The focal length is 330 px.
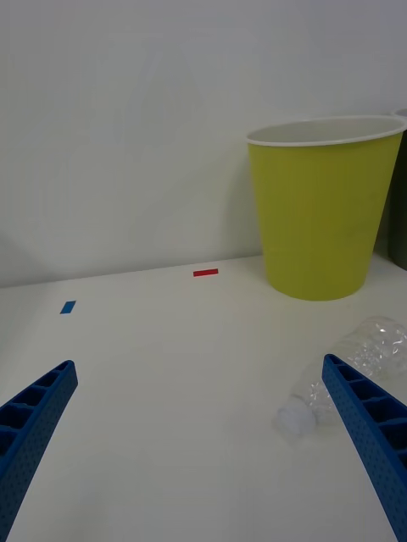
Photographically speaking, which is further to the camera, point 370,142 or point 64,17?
point 64,17

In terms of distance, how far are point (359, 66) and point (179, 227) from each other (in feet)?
1.25

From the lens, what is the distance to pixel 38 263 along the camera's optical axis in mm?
649

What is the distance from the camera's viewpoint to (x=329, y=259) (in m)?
0.45

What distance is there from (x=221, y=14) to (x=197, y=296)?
1.352 ft

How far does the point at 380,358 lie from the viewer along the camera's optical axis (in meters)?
0.33

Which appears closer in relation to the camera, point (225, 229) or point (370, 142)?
point (370, 142)

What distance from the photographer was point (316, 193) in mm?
401

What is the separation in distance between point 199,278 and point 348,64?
40.7 cm

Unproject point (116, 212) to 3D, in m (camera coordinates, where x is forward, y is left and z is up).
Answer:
(0.602, 0.155, 0.108)

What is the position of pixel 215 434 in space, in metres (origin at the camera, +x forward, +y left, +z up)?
(0.321, -0.013, -0.157)

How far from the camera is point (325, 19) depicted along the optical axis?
47.0cm

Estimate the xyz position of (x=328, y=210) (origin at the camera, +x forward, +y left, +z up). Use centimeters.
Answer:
(41.2, -15.6, 7.7)

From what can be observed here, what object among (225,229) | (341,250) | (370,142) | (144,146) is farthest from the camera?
(225,229)

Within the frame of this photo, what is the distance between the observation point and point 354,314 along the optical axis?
456 mm

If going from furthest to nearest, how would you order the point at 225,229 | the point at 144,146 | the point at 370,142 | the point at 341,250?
the point at 225,229 > the point at 144,146 > the point at 341,250 > the point at 370,142

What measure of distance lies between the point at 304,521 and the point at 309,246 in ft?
1.01

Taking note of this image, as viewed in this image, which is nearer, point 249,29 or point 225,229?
point 249,29

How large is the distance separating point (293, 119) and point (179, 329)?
1.244 feet

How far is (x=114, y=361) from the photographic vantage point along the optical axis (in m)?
0.44

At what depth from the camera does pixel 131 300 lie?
1.859 ft

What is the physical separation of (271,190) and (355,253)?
146mm

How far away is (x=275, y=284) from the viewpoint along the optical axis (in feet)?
1.73
